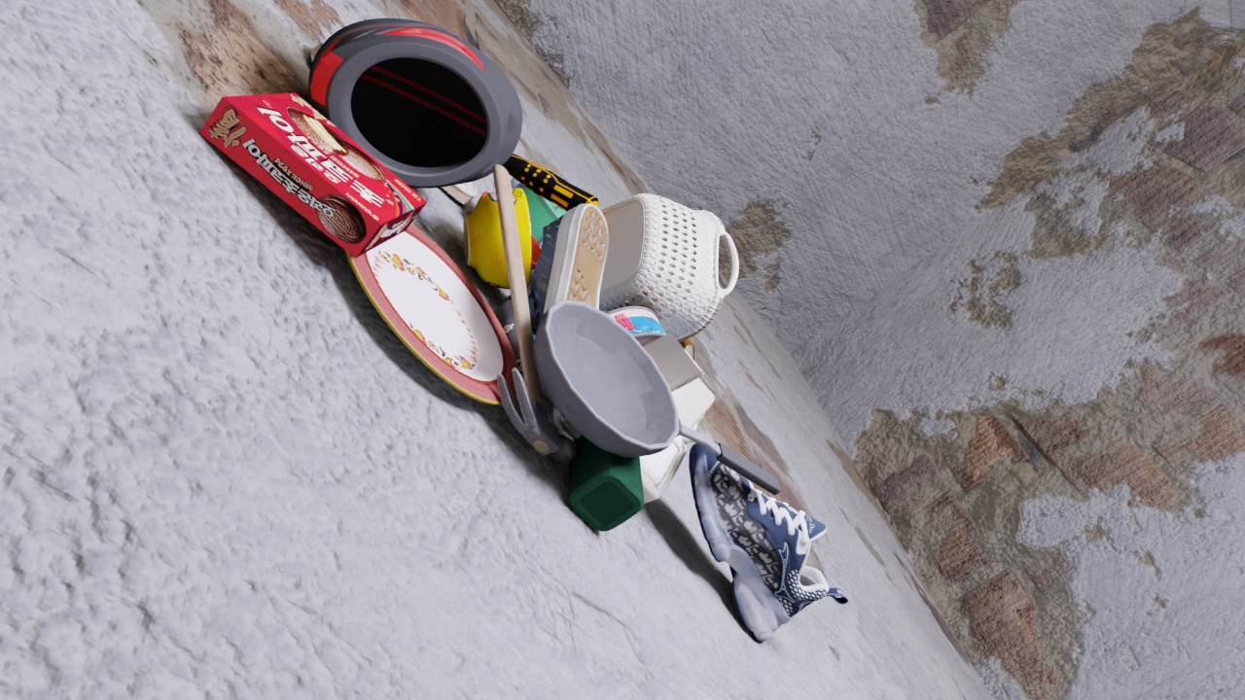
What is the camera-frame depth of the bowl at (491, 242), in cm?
102.8
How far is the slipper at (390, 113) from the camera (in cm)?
108.9
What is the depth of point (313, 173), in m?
0.747
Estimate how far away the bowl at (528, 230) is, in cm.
116.8
